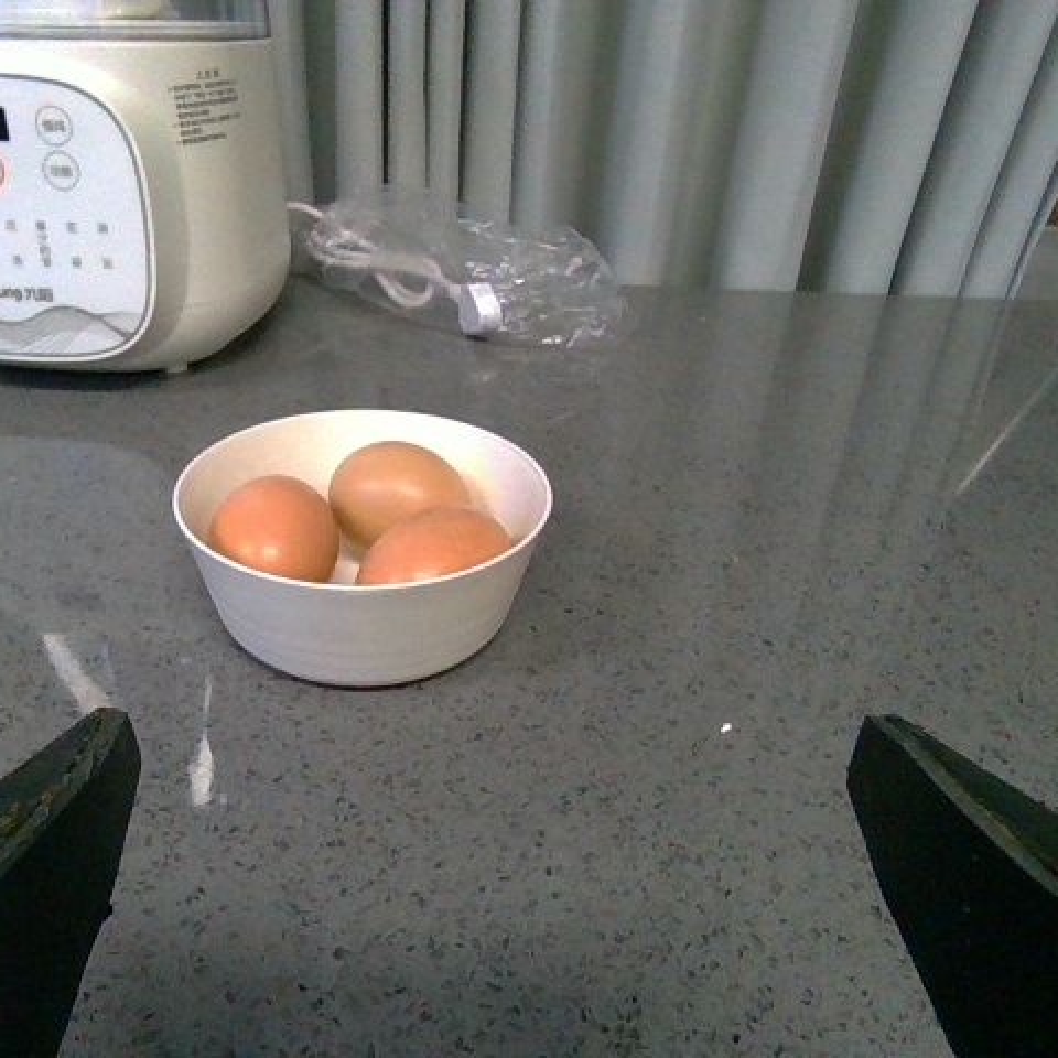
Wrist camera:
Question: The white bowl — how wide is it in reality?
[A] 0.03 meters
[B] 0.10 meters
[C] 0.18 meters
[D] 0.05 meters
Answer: B

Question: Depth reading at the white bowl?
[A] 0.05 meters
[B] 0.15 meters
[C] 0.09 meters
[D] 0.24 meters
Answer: D

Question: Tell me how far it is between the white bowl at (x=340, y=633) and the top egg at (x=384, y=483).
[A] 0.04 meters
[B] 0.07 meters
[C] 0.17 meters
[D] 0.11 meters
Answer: B

